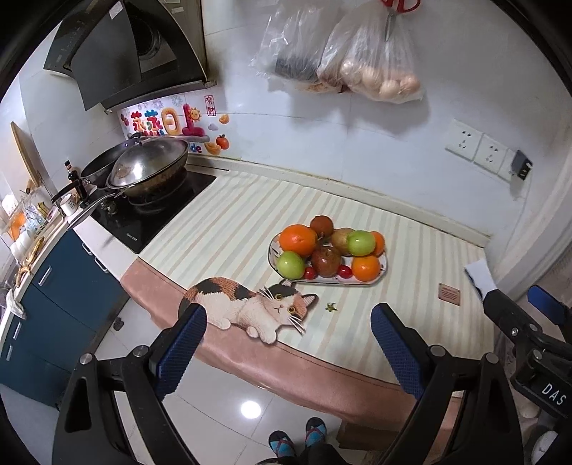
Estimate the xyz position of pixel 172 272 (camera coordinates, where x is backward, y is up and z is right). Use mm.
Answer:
(-492, -74, -287)

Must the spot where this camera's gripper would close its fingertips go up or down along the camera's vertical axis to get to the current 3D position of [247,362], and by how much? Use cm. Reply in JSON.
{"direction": "down", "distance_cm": 18.7}

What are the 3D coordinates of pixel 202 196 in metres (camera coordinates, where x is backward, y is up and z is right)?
(-0.688, 0.157, -0.288)

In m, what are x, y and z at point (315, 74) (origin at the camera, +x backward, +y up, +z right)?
(-0.358, 0.353, 0.059)

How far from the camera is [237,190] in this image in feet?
2.300

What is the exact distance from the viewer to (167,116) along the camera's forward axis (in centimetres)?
71.5

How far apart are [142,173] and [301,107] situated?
0.494 meters

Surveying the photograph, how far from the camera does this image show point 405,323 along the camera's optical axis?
0.396 m

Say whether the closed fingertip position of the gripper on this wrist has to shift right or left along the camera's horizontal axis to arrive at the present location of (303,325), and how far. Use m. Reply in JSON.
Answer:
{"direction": "right", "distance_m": 0.031}

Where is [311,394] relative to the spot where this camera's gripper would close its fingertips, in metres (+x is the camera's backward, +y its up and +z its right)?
(-0.188, -0.232, 0.042)

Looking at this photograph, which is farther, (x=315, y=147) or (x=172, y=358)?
(x=315, y=147)

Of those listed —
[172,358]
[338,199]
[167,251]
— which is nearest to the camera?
[172,358]

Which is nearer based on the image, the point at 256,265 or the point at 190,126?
the point at 256,265

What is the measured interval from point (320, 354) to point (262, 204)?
0.449m

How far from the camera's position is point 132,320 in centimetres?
114.1

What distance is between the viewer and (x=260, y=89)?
0.518 m

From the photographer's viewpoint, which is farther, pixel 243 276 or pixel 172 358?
pixel 243 276

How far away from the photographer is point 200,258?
521mm

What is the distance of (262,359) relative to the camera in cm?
36.4

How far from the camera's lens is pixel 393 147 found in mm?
491

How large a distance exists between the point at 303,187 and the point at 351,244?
341mm

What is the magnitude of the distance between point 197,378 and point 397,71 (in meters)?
1.446

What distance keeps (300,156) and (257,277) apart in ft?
1.290

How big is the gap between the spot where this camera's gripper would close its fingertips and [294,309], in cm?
31.7

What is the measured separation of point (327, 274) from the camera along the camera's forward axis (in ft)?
1.470

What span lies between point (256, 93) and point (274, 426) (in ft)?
4.498

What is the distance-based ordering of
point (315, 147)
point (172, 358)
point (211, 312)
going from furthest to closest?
1. point (315, 147)
2. point (211, 312)
3. point (172, 358)
